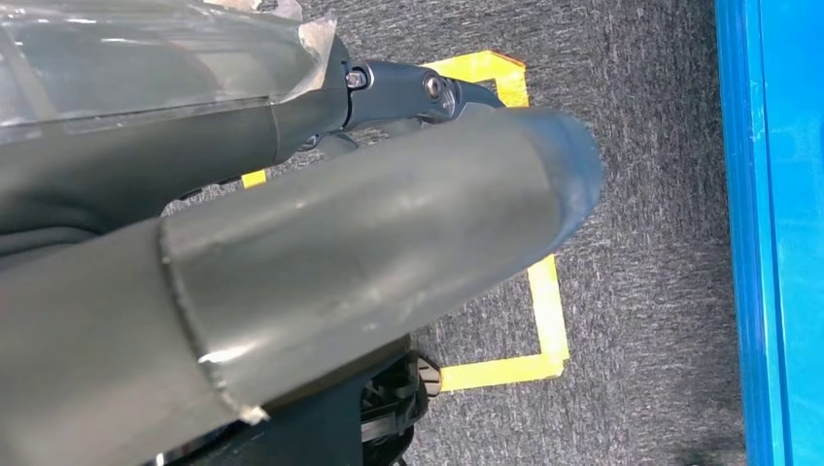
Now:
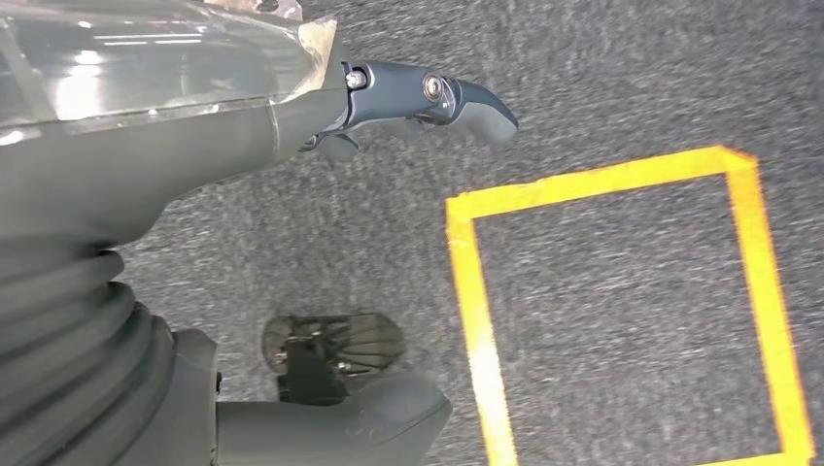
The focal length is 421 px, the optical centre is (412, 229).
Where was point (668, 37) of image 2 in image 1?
out of view
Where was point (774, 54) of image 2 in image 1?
out of view
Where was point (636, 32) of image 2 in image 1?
out of view
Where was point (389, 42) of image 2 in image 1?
out of view
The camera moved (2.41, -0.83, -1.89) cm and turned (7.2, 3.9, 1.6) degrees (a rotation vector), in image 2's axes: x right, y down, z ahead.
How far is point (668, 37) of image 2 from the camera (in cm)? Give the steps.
In image 1: out of view, so can't triangulate
Estimated depth ≈ 56.6 cm
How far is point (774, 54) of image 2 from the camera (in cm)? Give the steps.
In image 1: out of view, so can't triangulate
Estimated depth ≈ 55.7 cm
